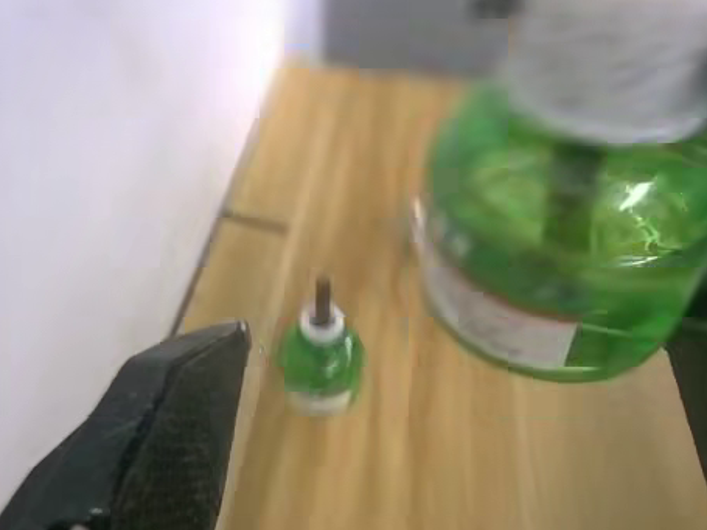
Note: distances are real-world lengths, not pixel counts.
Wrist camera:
1. Measure pixel (403, 218) to pixel (230, 280), straight line. No need to be exact.
122 mm.
2. Compute the depth of pixel (356, 179) in camera coordinates. No need to be exact.
451 mm.
3. Where along the depth axis is pixel (260, 404), counting from the camera? No need to be exact.
323 mm.
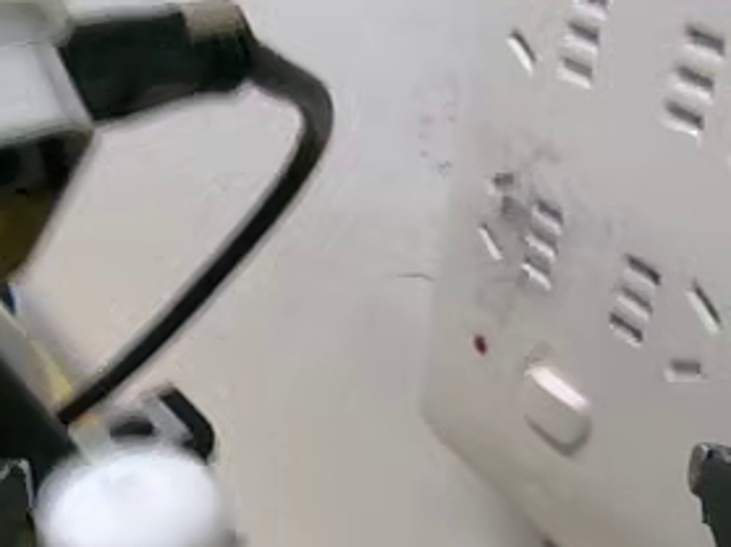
4. Measure pixel (551, 516) to pixel (184, 475), straight line. No need to be exact.
171 mm.
5. Compute the depth of pixel (184, 475) in camera coordinates. No need to be exact.
83 mm.
6. Where along the depth axis is pixel (729, 56), counting from the camera? No need to be exact.
176 mm.
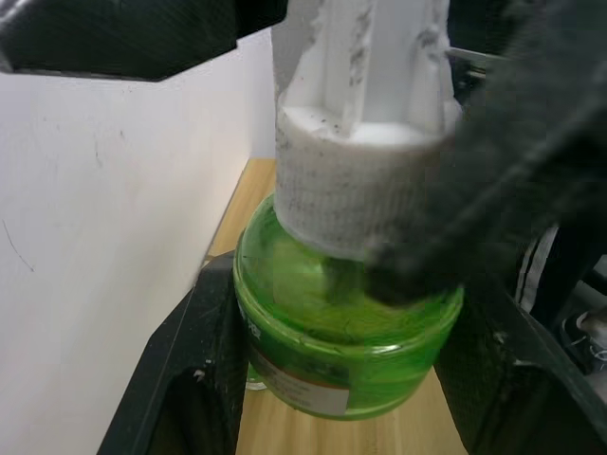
7. Measure pixel (240, 318) to pixel (271, 380), straight line. No need to be exact.
13 mm.
8. Compute the depth of pixel (322, 399) in camera coordinates. No need to be exact.
66 mm.
9. Where along the depth axis is pixel (504, 381), counting from the camera? No need to be exact.
57 mm.
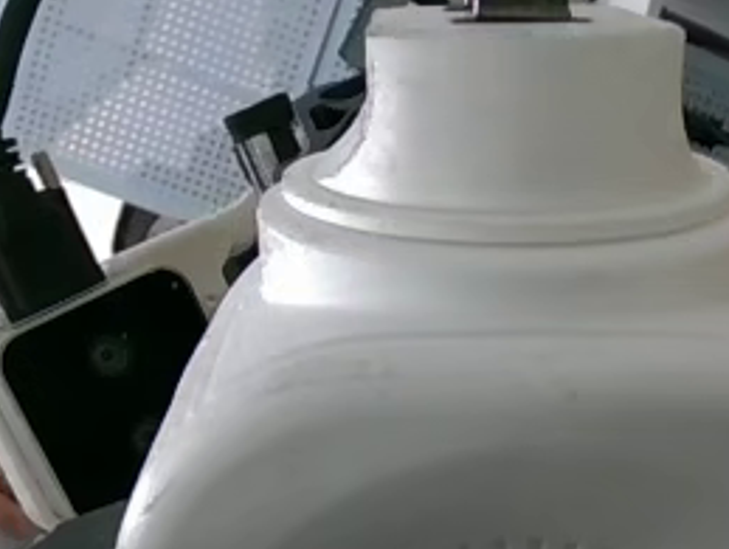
10. Measure pixel (111, 342) to pixel (671, 266), straight line. No need to be exact.
146 mm.
11. Compute the depth of pixel (640, 46) in camera coordinates. No need to be exact.
73 mm.
12. Where along the depth axis is pixel (305, 474), counting from the camera? No need to be exact.
67 mm.
